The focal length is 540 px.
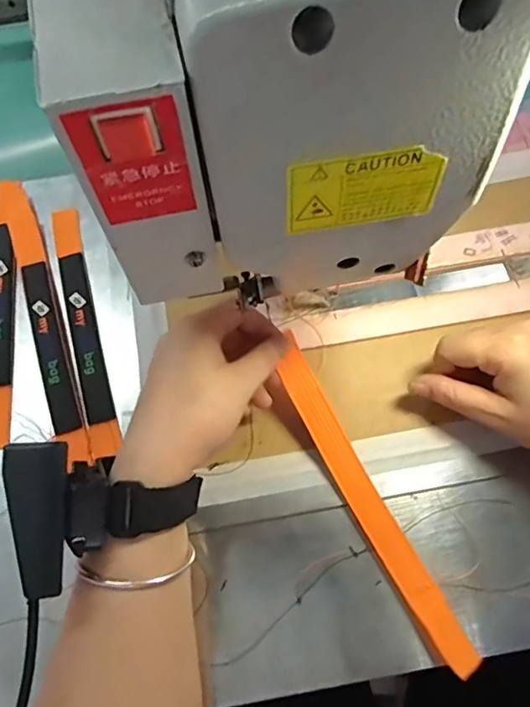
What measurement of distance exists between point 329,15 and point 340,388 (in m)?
0.256

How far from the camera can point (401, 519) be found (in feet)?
1.129

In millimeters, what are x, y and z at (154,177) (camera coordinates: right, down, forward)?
(-38, -61, 189)

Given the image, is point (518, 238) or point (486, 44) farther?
point (518, 238)

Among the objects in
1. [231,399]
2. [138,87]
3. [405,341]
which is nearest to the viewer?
[138,87]

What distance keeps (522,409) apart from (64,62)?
0.918ft

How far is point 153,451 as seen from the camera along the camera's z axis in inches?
10.94

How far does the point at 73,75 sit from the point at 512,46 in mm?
131

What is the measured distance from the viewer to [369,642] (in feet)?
1.042

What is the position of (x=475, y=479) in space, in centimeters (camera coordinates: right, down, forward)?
(13.5, 8.1, 34.7)

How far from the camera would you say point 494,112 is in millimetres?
183

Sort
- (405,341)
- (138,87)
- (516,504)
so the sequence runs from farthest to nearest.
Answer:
1. (405,341)
2. (516,504)
3. (138,87)

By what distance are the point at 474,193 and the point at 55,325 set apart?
0.976 feet

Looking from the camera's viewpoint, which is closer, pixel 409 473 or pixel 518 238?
pixel 409 473

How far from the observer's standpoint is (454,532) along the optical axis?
1.114ft

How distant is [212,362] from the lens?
12.11 inches

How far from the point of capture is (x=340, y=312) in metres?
0.389

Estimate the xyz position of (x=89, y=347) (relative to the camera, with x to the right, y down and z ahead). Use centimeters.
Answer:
(-12.6, -0.4, 38.9)

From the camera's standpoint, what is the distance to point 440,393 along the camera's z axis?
33.6 cm

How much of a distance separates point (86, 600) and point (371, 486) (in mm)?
177

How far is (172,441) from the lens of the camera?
0.283 metres

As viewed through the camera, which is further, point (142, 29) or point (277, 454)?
point (277, 454)

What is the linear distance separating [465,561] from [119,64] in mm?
322
